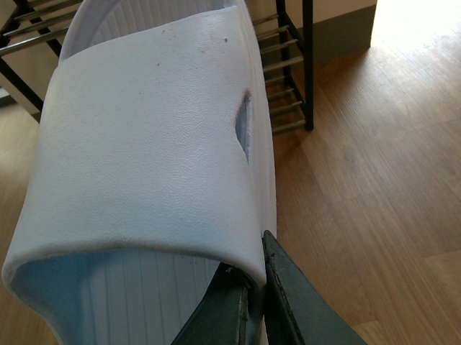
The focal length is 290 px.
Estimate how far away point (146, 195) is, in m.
0.07
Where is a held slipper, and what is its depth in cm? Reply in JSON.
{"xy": [144, 144], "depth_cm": 7.9}
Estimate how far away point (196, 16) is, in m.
0.10
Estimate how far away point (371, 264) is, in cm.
50.6
